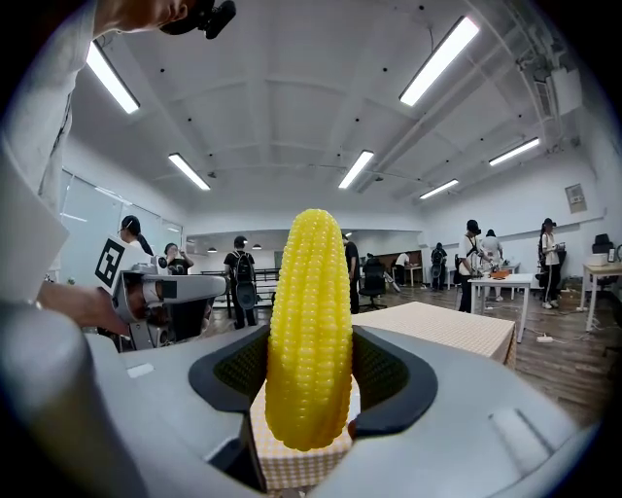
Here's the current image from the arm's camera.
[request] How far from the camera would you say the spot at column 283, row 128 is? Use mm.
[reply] 2291
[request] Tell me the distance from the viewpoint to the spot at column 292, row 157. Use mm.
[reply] 3098
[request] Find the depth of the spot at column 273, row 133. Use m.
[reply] 2.379
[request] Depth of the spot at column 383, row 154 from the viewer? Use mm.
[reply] 2858
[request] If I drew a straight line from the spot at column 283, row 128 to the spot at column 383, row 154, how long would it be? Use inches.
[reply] 90.3
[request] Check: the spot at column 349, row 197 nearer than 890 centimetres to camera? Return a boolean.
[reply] True
